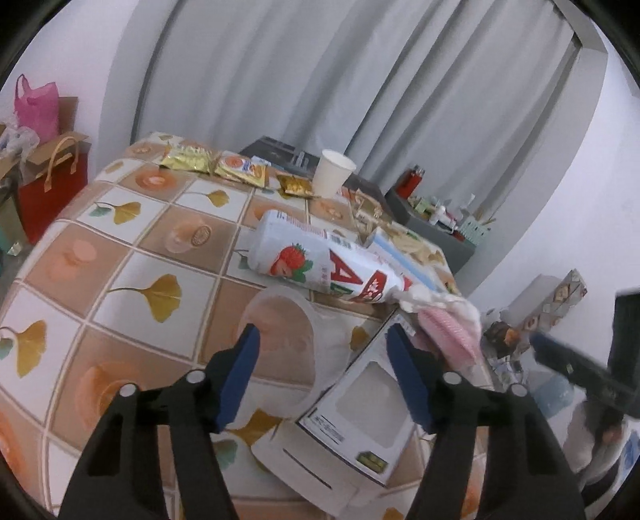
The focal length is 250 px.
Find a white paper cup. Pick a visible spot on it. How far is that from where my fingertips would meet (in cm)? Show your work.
Where the fingertips would meet: at (319, 332), depth ~ 13.1 cm
White paper cup: at (334, 169), depth ~ 42.1 cm
Forward = object depth - fingertip depth = 42.1 - 13.1 = 29.0 cm
Right of the fingertips ~ 2.7 cm
Down from the fingertips ~ -21.6 cm
Distance = sqrt(forward**2 + right**2 + down**2) = sqrt(29.0**2 + 2.7**2 + (-21.6)**2) = 36.3 cm
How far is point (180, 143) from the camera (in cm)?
40.3
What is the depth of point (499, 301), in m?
1.39
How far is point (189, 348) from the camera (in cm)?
15.9
